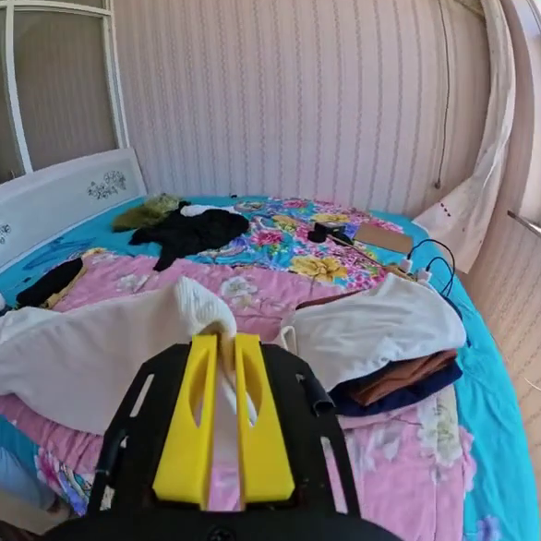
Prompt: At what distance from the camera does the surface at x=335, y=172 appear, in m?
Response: 1.669 m

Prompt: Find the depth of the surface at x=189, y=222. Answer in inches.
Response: 48.9 in

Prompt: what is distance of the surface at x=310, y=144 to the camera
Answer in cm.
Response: 162.2 cm

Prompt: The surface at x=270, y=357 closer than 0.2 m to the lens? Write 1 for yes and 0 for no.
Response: 1

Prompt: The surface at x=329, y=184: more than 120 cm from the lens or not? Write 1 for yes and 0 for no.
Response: 1

